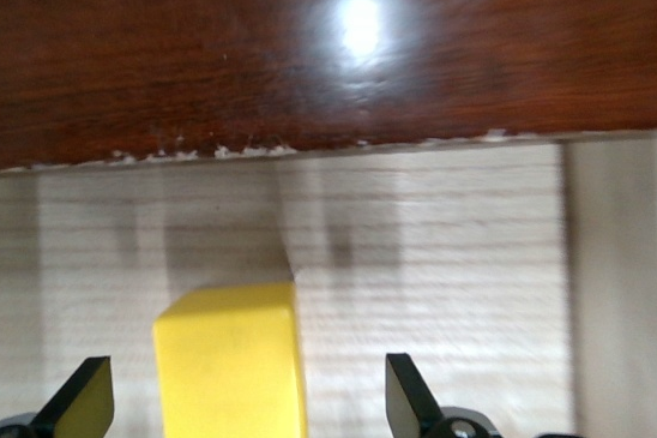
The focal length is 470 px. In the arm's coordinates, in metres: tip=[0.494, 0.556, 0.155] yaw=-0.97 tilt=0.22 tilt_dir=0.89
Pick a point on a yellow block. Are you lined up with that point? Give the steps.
Yellow block: at (231, 370)
Going straight down, the gripper lands at: (249, 362)
Error right in the image ~ -0.003 m
Error up in the image ~ 0.002 m
Image right, in the arm's axes = (cos(yaw), sin(yaw)) = (cos(-0.97), sin(-0.97)) = (0.565, -0.825)
Image up, in the arm's axes = (-sin(yaw), cos(yaw)) = (0.825, 0.565)
Move = error right * image right + error up * image up = -0.003 * (0.565, -0.825) + 0.002 * (0.825, 0.565) = (0.000, 0.004) m
New position = tip + move = (0.494, 0.556) + (0.000, 0.004) = (0.494, 0.560) m
Length of the move = sqrt(0.000**2 + 0.004**2) = 0.004 m
Lined up (within 0.02 m)? 0.004 < 0.02, so yes
